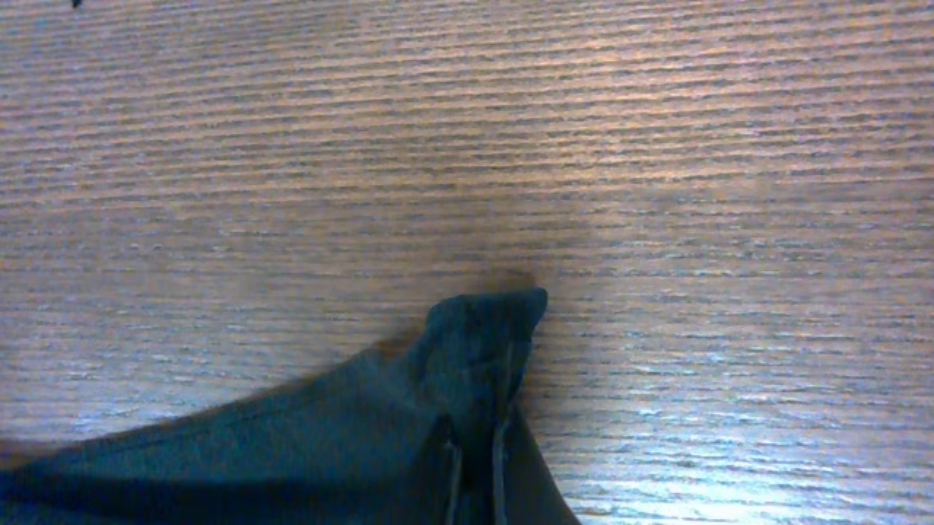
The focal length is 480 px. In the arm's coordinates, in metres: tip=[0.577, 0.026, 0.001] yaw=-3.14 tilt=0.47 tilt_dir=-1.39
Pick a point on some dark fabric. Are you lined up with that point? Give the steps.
Dark fabric: pixel (387, 444)
Spot straight below the gripper: (462, 431)
Error right in the picture ≈ -0.017 m
Error up in the picture ≈ -0.005 m
Picture right, in the arm's axes = (cos(yaw), sin(yaw)) = (cos(-3.14), sin(-3.14)) = (-1.000, -0.002)
Picture up, in the arm's axes = (-sin(yaw), cos(yaw)) = (0.002, -1.000)
Move = error right × picture right + error up × picture up = -0.017 × (-1.000, -0.002) + (-0.005) × (0.002, -1.000) = (0.017, 0.005) m
Goal = tip + move = (0.577, 0.026) + (0.017, 0.005) = (0.594, 0.031) m
Length of the move = √(0.017² + 0.005²) = 0.018 m
Lined up (within 0.02 m)? 0.018 < 0.02, so yes
